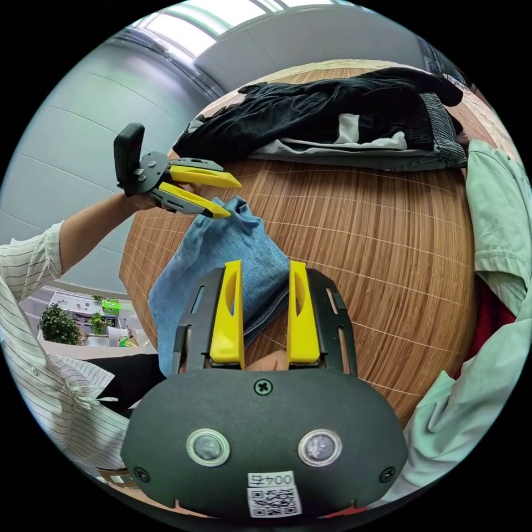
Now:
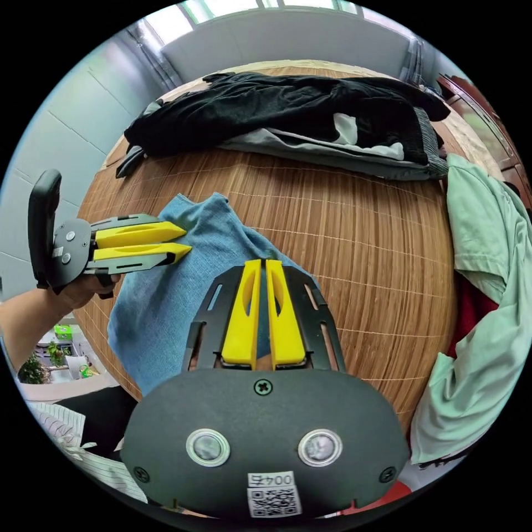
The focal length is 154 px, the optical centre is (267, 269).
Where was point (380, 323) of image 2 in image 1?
[370, 316]
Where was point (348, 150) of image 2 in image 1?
[347, 148]
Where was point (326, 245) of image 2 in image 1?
[323, 236]
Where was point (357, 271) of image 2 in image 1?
[350, 261]
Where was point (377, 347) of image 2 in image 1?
[363, 341]
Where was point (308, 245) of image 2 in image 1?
[307, 235]
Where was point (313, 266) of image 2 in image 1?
[309, 254]
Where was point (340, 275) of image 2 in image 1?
[332, 263]
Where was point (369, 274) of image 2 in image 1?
[363, 264]
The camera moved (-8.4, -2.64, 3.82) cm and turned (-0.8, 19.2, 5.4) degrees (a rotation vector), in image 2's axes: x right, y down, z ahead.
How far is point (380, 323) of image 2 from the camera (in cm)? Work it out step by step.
Match in image 1: (370, 316)
Lens distortion: too large to triangulate
Depth ≈ 18.1 cm
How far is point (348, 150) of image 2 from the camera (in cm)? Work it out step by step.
Match in image 1: (347, 148)
Lens distortion: too large to triangulate
Depth ≈ 18.3 cm
